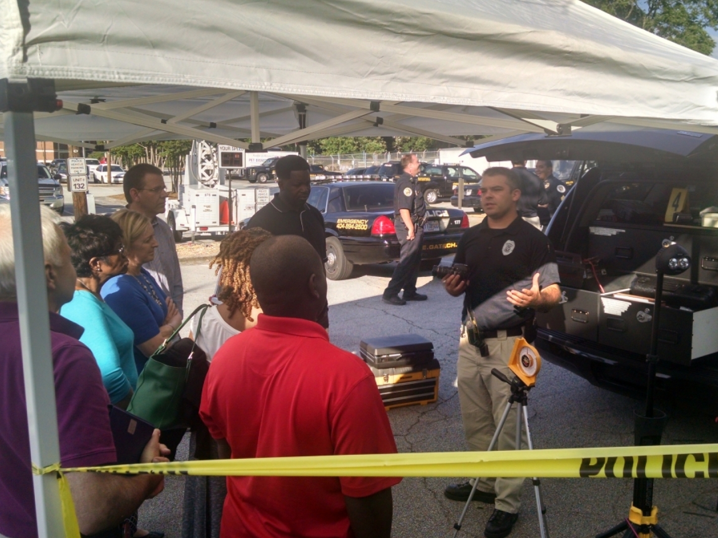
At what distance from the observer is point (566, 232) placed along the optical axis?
16.9 feet

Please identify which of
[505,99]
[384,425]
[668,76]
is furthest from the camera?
[668,76]

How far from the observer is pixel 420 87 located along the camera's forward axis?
6.88 feet

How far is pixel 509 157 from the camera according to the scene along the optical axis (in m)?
4.03

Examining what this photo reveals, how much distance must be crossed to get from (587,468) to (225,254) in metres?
1.86

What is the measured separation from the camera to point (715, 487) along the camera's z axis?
13.2 ft

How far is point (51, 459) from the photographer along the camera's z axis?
66.2 inches

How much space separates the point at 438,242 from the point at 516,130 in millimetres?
7056

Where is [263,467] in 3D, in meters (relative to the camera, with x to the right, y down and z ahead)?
(-0.24, 0.49, 1.67)

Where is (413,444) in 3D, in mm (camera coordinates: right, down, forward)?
(382, 1233, 4735)

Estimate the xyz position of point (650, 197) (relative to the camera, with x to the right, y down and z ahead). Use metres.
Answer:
(2.08, -0.51, 4.72)

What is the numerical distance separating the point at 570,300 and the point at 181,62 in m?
3.58

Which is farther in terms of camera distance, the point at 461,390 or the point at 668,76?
the point at 461,390

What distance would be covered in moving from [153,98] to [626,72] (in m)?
2.95

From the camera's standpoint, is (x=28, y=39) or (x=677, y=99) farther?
(x=677, y=99)

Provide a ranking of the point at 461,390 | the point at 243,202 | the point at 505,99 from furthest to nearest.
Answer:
the point at 243,202 → the point at 461,390 → the point at 505,99

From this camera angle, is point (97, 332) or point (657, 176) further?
point (657, 176)

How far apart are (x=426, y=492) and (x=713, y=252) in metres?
2.39

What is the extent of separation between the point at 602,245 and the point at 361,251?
6.27m

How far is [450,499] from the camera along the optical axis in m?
3.96

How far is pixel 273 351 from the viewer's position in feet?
5.88

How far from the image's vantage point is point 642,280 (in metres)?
4.75

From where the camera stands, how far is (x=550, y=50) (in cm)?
232
